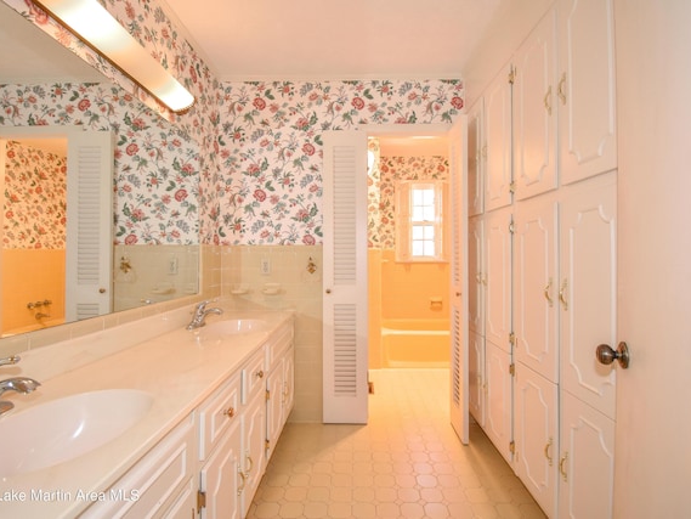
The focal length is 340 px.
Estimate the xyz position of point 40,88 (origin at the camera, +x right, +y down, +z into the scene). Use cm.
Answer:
(-99, -55, 107)

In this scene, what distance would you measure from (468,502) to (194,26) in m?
2.90

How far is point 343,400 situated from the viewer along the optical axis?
96.0 inches

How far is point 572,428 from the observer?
1.26 m

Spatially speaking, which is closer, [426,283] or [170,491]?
[170,491]

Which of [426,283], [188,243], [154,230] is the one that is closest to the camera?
[154,230]

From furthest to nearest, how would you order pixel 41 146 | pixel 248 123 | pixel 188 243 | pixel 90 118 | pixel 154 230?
pixel 248 123 > pixel 188 243 > pixel 154 230 > pixel 90 118 > pixel 41 146

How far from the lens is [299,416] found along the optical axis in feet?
8.09

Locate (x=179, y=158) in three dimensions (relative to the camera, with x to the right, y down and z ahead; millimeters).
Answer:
(-945, -570, 1900)

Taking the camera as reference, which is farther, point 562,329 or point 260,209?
point 260,209

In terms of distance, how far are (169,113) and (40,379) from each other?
1403mm

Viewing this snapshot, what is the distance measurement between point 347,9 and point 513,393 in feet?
7.03

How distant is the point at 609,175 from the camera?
107 centimetres

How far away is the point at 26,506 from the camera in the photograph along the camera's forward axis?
19.3 inches

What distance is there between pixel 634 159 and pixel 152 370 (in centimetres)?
158

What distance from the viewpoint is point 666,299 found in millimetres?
871

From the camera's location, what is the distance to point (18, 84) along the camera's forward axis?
0.99m

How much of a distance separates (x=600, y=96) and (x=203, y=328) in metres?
1.96

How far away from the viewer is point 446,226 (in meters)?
4.49

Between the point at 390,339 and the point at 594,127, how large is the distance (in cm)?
312

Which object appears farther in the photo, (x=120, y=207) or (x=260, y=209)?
(x=260, y=209)

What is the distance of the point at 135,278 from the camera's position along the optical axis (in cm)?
153

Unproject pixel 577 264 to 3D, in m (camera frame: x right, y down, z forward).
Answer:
(0.81, 0.02, 1.22)
